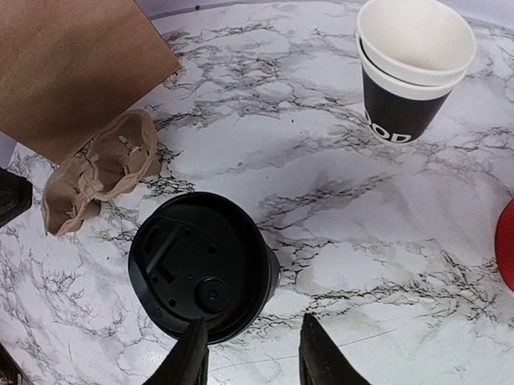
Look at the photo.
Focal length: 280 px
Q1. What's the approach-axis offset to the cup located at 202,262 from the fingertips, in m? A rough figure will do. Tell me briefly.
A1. The along-axis distance from the fingertips to the cup located at 202,262 works out to 0.05m.

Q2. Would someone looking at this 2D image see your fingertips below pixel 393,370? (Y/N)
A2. N.

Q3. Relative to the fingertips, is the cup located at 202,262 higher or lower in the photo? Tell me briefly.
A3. In the photo, the cup located at 202,262 appears higher than the fingertips.

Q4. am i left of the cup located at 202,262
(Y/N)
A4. N.

